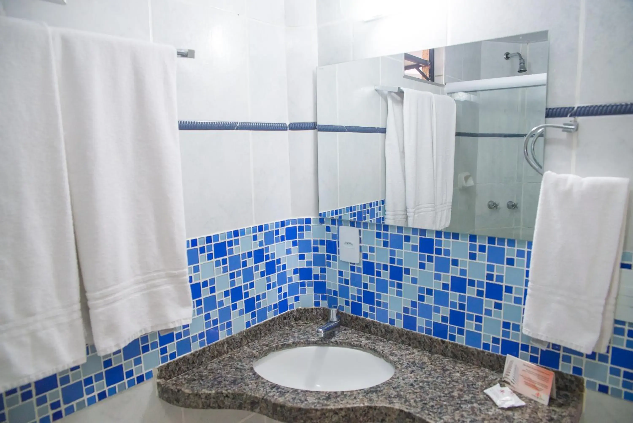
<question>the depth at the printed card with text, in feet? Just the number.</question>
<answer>4.3</answer>
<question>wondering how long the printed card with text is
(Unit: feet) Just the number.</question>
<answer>0.4</answer>
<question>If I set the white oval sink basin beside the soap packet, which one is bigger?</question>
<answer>white oval sink basin</answer>
